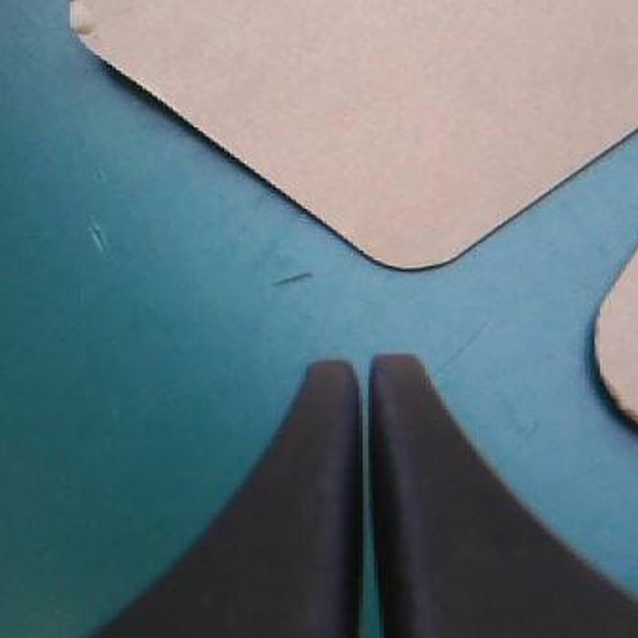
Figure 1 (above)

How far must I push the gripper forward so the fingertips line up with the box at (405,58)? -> around 5.7 inches
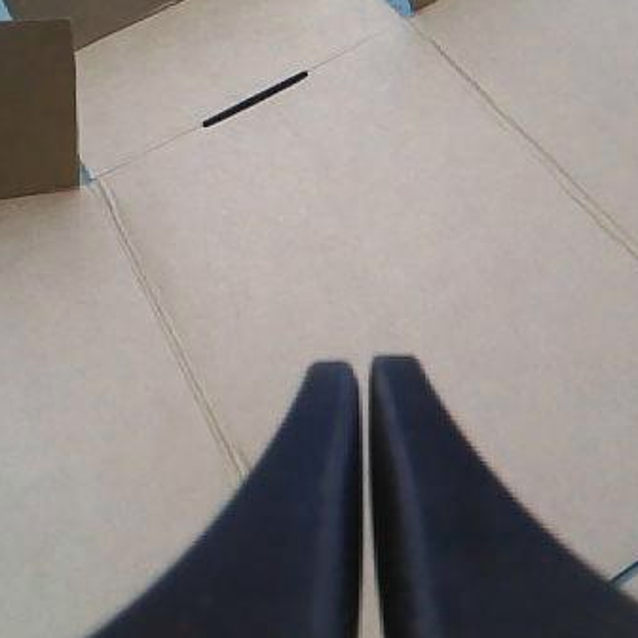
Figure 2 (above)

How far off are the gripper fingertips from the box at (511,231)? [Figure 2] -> around 11.4 inches
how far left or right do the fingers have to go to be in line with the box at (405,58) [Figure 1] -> right by 0.6 inches
